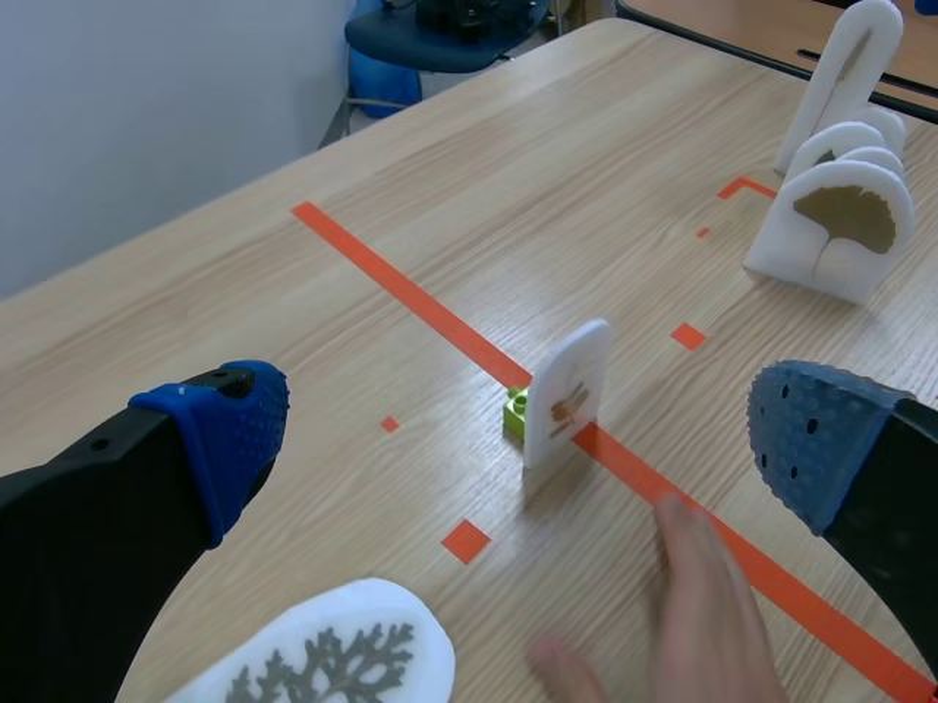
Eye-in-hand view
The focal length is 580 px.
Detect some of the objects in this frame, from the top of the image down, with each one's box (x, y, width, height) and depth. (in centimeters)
1. dark blue chair: [344, 0, 207, 133]; 142.2 cm
2. blue bag: [349, 0, 73, 119]; 163.5 cm
3. green toy block: [503, 388, 25, 53]; 36.0 cm

